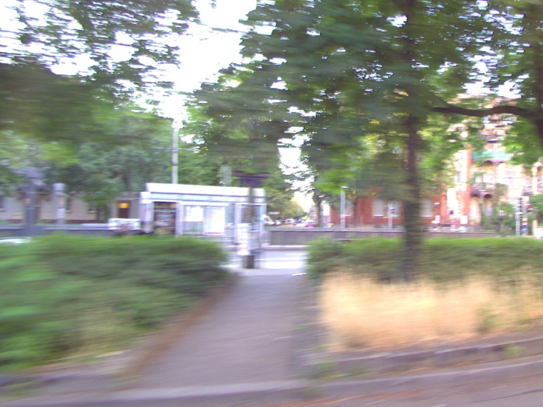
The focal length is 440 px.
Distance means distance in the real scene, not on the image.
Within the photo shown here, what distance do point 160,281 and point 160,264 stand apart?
3.22ft

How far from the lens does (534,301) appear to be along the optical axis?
226 inches

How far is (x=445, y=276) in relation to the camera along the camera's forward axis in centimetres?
763

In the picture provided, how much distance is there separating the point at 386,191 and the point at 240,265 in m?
7.88

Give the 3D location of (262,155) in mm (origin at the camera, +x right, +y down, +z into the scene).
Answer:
(-94, -544, 5359)

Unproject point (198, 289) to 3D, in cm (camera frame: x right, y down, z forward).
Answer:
(-115, 134, 741)

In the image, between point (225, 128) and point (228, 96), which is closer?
point (225, 128)

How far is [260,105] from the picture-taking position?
19.1ft

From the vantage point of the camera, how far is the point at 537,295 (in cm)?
605

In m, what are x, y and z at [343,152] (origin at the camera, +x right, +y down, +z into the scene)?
(1.55, -1.06, 9.39)

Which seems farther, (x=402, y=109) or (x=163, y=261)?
(x=163, y=261)

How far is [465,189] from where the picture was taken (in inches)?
2076

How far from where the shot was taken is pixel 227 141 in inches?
225

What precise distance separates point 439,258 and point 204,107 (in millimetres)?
6614

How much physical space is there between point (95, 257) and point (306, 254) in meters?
4.40

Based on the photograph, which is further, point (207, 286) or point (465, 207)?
point (465, 207)

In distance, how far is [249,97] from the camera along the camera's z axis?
5.69 meters

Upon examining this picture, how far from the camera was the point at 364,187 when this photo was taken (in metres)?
5.98

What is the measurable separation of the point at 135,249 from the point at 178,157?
3735cm

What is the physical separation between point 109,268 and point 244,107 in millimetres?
3472

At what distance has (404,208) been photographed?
7.35m

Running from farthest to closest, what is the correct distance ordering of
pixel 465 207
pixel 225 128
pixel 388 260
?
pixel 465 207 → pixel 388 260 → pixel 225 128

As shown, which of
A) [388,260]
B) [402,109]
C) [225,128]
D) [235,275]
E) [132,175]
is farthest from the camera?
[132,175]
